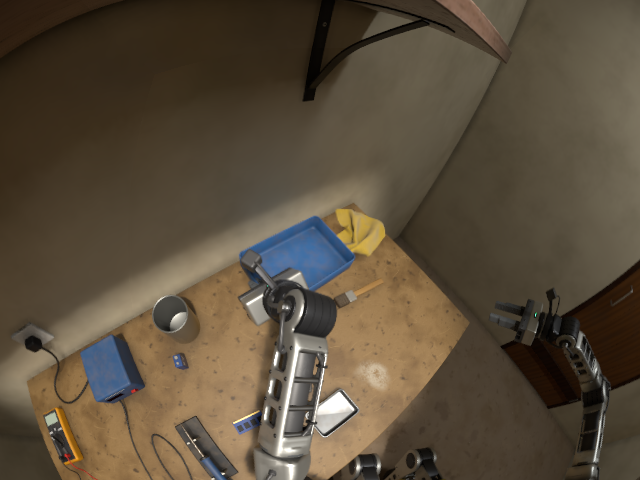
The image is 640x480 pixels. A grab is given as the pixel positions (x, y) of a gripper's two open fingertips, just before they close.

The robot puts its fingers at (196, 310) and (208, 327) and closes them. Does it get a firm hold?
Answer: No

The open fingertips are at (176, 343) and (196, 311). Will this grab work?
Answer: Yes

